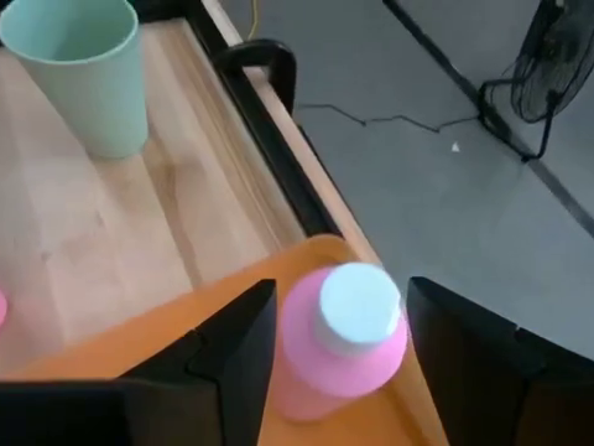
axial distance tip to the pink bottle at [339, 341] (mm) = 8
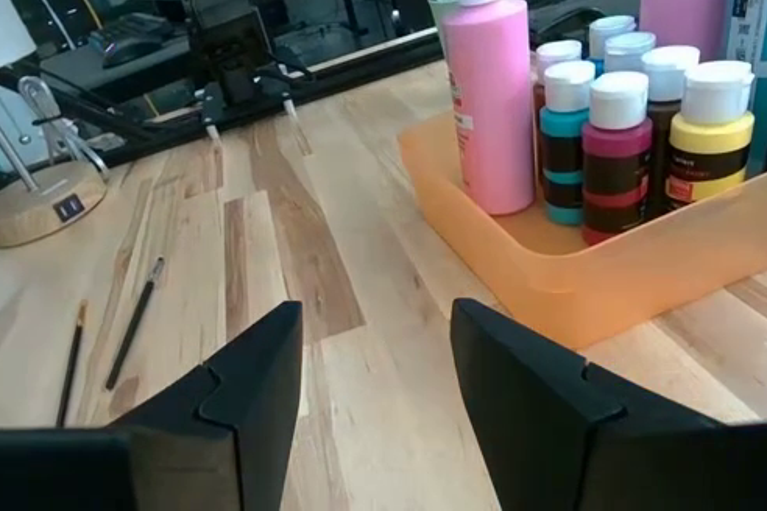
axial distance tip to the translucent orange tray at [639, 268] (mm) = 110
